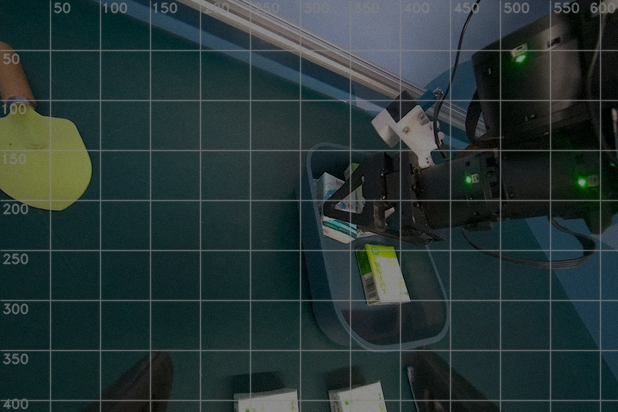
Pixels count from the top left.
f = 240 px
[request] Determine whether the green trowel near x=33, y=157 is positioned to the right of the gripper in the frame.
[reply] No.
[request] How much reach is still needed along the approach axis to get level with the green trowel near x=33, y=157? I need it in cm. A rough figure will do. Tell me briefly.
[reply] The green trowel near x=33, y=157: 16 cm.
